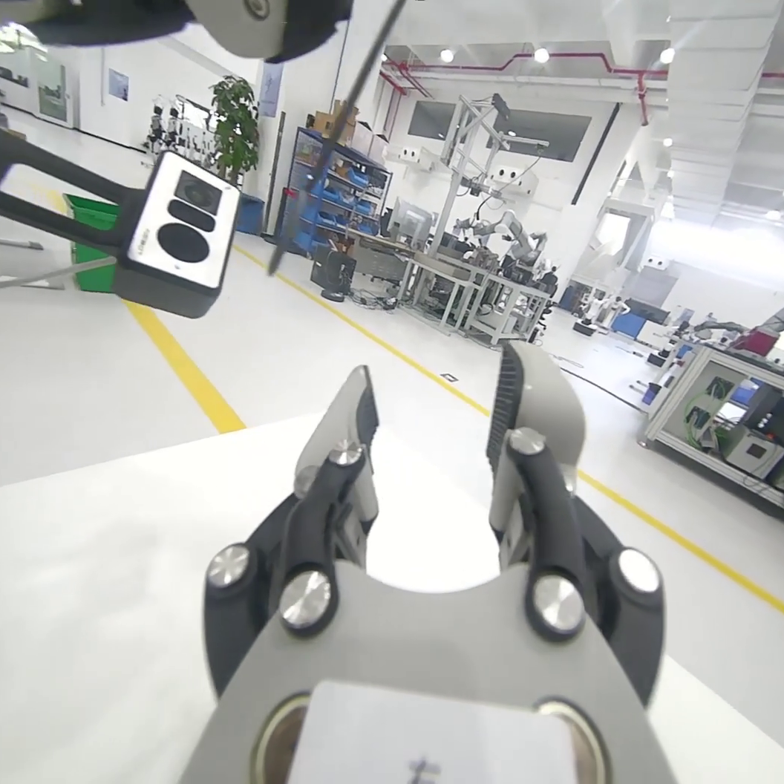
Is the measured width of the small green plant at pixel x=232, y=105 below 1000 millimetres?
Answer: yes
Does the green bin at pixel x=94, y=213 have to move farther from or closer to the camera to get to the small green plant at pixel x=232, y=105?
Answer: farther
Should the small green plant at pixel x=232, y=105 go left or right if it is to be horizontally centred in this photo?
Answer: right
